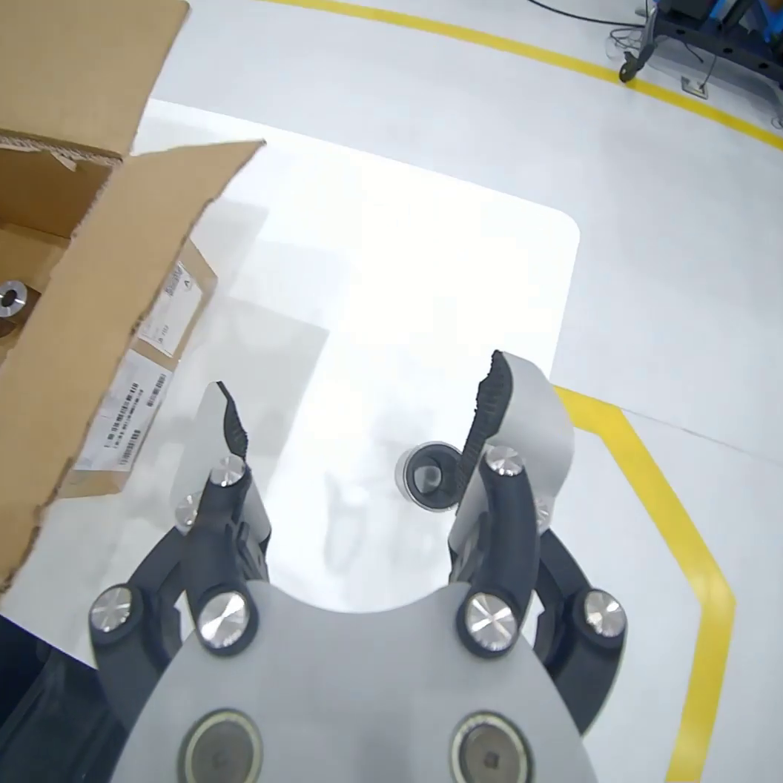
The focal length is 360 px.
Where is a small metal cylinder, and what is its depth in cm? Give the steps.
Location: (15, 300)
Edges: (3, 318), (22, 282)
Apparent span = sqrt((22 - 3)^2 + (318 - 282)^2) = 41 px
Real span: about 3.7 cm
Distance = focal length * real span / apparent span = 360 * 3.7 / 41 = 32.5 cm
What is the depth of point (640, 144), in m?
1.226
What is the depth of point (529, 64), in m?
1.343
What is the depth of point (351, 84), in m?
1.303
